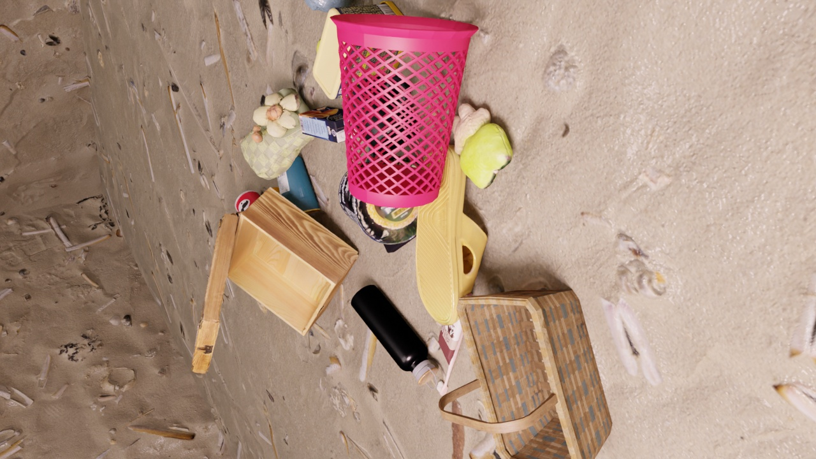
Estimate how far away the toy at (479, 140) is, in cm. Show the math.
Edge pixels: (483, 107), (483, 189)
Physical span parallel to the image plane ≈ 11.0 cm
Span in pixels = 189 - 107 = 82 px
Focal length ≈ 580 px
Depth = focal length · physical span / span in pixels = 580 · 11.0 / 82 = 77.8 cm
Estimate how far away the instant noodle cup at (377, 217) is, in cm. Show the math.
Edge pixels: (338, 197), (415, 235)
Physical span parallel to the image plane ≈ 13.9 cm
Span in pixels = √((415 - 338)² + (235 - 197)²) = 86 px
Depth = focal length · physical span / span in pixels = 580 · 13.9 / 86 = 93.7 cm
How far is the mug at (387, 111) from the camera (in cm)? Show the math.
Edge pixels: (386, 68), (386, 163)
Physical span parallel to the image plane ≈ 14.5 cm
Span in pixels = 163 - 68 = 95 px
Depth = focal length · physical span / span in pixels = 580 · 14.5 / 95 = 88.5 cm
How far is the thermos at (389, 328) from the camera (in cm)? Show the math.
Edge pixels: (359, 290), (433, 380)
Physical span parallel to the image plane ≈ 21.7 cm
Span in pixels = √((433 - 359)² + (380 - 290)²) = 117 px
Depth = focal length · physical span / span in pixels = 580 · 21.7 / 117 = 107.6 cm
